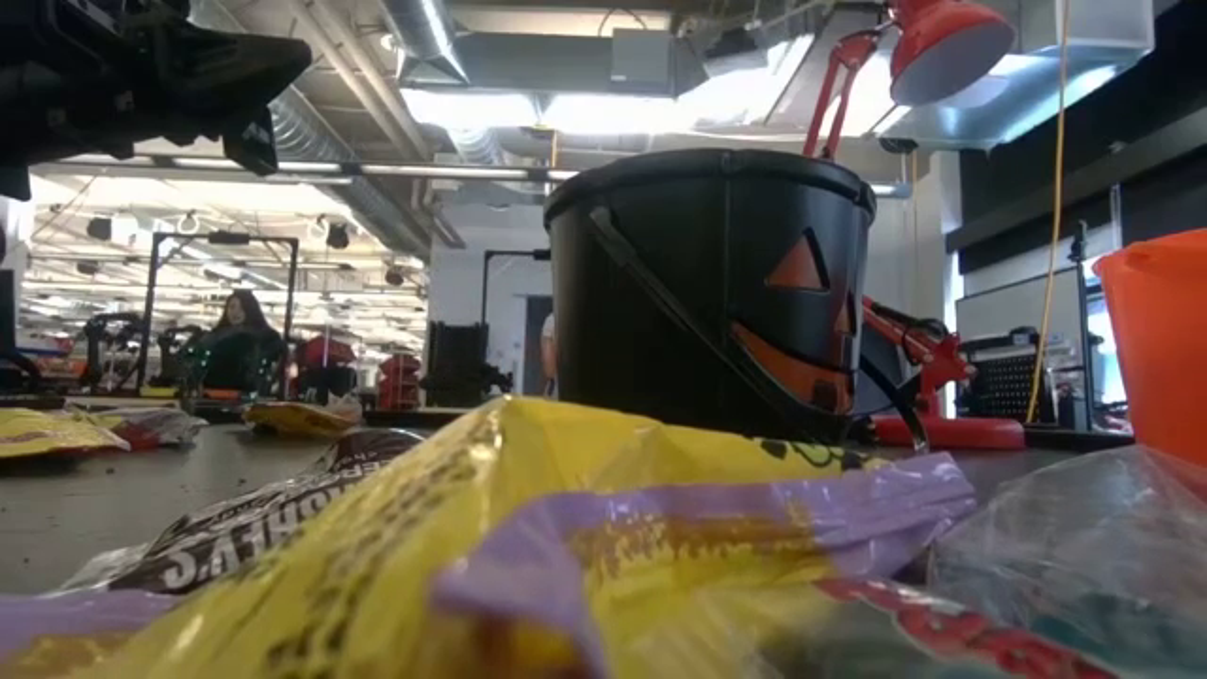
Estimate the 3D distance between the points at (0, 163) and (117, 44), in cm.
12.9
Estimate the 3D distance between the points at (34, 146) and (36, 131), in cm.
1.4
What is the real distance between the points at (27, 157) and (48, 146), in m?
0.02
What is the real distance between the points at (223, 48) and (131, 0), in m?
0.07
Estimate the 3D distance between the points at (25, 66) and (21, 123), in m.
0.03
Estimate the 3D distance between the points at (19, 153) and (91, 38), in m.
0.11
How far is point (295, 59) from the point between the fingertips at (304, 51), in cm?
1.0
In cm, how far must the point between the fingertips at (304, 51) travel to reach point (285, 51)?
1.1
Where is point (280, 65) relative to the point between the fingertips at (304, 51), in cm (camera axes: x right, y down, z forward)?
-1.1, 1.2, -0.8
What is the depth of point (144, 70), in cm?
36.1
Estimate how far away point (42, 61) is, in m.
0.36
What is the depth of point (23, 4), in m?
0.29
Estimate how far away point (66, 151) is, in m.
0.39
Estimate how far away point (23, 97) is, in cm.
35.8
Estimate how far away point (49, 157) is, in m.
0.39
